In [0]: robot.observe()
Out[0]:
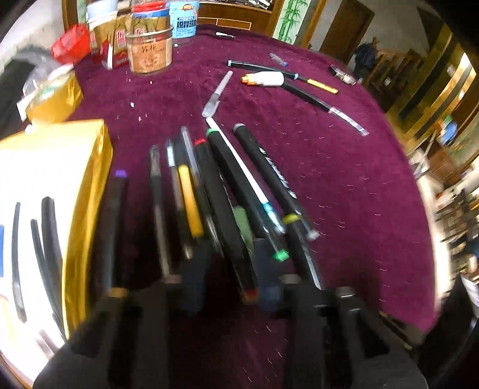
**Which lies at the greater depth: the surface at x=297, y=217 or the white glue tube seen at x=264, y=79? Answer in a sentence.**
The more distant is the white glue tube seen at x=264, y=79.

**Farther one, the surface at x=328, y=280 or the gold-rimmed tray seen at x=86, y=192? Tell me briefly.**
Probably the surface at x=328, y=280.

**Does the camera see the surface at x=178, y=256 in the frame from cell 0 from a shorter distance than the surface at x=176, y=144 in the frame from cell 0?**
yes

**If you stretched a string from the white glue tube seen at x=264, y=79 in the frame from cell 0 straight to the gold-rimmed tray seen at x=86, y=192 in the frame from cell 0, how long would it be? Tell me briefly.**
0.288 metres or so.

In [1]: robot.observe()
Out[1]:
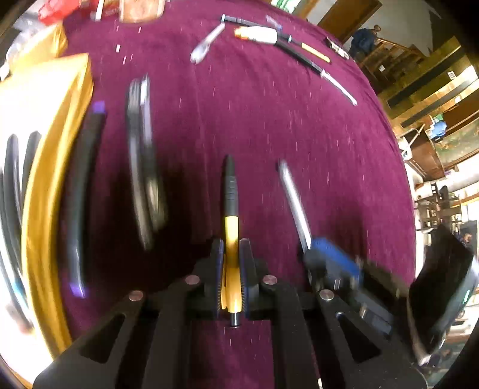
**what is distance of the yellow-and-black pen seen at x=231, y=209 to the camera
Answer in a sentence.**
I'd estimate 0.121 metres.

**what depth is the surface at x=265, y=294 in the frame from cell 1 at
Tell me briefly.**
Depth: 0.068 metres.

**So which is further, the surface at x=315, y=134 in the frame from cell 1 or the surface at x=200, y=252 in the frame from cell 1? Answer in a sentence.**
The surface at x=315, y=134 in the frame from cell 1 is further.

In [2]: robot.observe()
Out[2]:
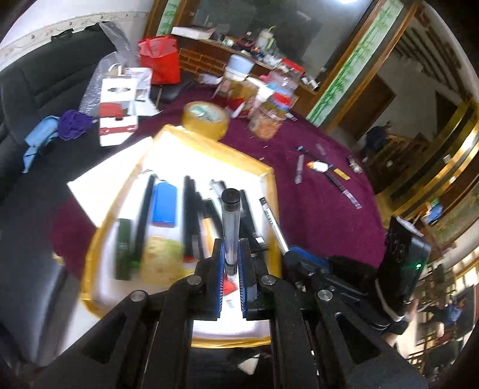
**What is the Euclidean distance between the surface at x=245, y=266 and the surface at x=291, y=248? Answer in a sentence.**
That's roughly 0.128 metres.

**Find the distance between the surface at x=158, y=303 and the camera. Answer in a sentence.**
The depth is 0.066 metres.

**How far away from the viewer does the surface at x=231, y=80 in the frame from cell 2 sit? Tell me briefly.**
Approximately 0.447 metres.

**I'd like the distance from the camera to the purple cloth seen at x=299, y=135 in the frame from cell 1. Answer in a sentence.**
It's 0.179 metres away.

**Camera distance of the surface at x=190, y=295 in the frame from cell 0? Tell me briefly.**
About 0.073 metres.

